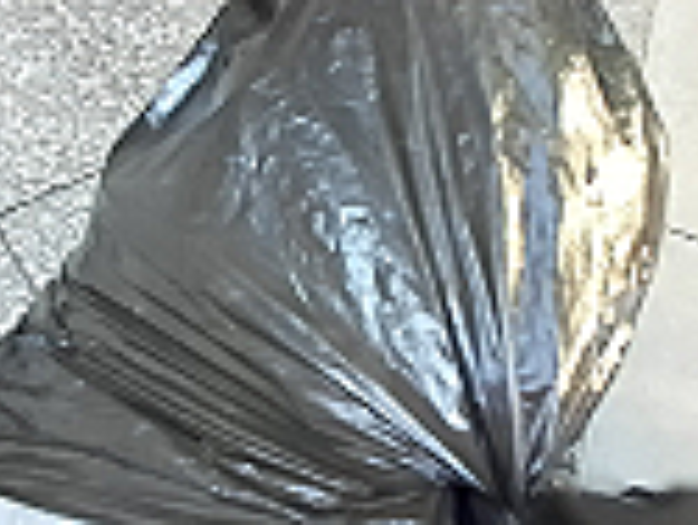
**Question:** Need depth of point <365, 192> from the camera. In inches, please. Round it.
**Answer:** Maybe 5 inches.

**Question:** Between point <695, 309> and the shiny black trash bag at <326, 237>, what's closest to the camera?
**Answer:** The nearer one is the shiny black trash bag at <326, 237>.

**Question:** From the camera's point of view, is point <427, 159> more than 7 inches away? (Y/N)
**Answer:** N

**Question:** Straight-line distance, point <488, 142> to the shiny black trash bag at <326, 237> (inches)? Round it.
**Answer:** It's about 2 inches.

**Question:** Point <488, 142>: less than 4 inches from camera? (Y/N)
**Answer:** N

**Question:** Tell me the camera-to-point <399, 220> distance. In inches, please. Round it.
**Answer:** Point <399, 220> sits about 5 inches away.

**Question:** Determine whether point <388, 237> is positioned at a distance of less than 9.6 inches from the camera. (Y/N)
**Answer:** Y

